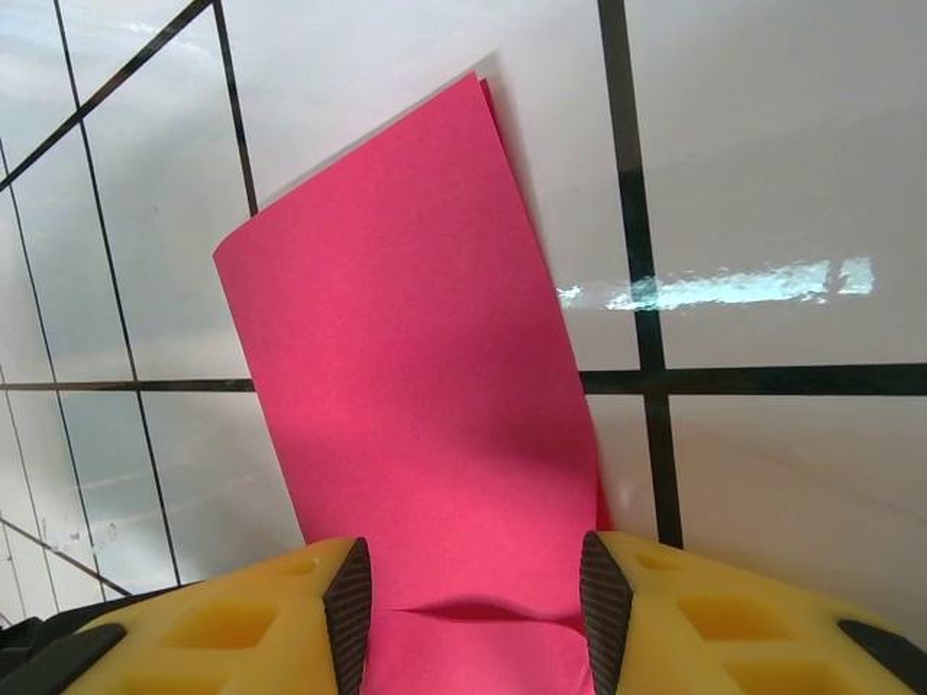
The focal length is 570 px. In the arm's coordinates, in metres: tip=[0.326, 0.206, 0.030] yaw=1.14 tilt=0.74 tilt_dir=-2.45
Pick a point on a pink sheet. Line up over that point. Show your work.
Pink sheet: pixel (391, 296)
Going straight down, the gripper lands at: (532, 527)
Offset right in the image ≈ -0.034 m
Offset up in the image ≈ 0.042 m
Image right, in the arm's axes = (cos(yaw), sin(yaw)) = (cos(1.14), sin(1.14)) = (0.418, 0.909)
Image up, in the arm's axes = (-sin(yaw), cos(yaw)) = (-0.909, 0.418)
Move = offset right × image right + offset up × image up = -0.034 × (0.418, 0.909) + 0.042 × (-0.909, 0.418) = (-0.052, -0.013) m
Goal = tip + move = (0.326, 0.206) + (-0.052, -0.013) = (0.274, 0.193) m
Distance to move = √((-0.052)² + (-0.013)²) = 0.054 m
Already lined up (within 0.02 m)? 0.054 ≥ 0.02, so no
